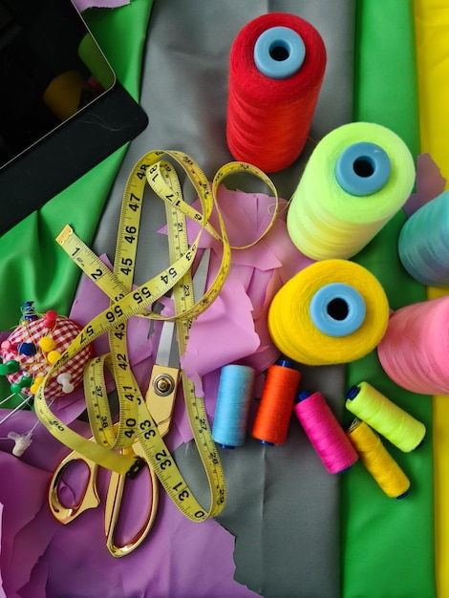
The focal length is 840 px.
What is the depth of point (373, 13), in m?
0.73
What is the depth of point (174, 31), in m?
0.72
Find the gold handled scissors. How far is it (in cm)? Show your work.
Position in the image: (117, 480)
Opposite edges: (108, 549), (208, 254)
Span in the image = sqrt((208 - 108)^2 + (549 - 254)^2) = 311 px
Actual span ≈ 24.3 cm
Depth = focal length * actual span / span in the image = 840 * 24.3 / 311 = 65.6 cm
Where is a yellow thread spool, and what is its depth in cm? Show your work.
Position in the image: (331, 311)
Opposite edges: (269, 332), (385, 295)
Span in the image = sqrt((385 - 269)^2 + (332 - 295)^2) = 122 px
Actual span ≈ 8.6 cm
Depth = focal length * actual span / span in the image = 840 * 8.6 / 122 = 59.2 cm
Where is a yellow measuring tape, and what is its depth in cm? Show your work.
Position in the image: (140, 308)
Opposite edges: (132, 477), (169, 153)
Span in the image = sqrt((169 - 132)^2 + (477 - 153)^2) = 326 px
Actual span ≈ 25.8 cm
Depth = focal length * actual span / span in the image = 840 * 25.8 / 326 = 66.5 cm
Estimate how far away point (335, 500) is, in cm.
64.6
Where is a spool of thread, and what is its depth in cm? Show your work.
Position in the image: (272, 89)
Opposite edges: (261, 169), (284, 12)
Span in the image = sqrt((284 - 261)^2 + (169 - 12)^2) = 159 px
Actual span ≈ 11.4 cm
Depth = focal length * actual span / span in the image = 840 * 11.4 / 159 = 60.2 cm
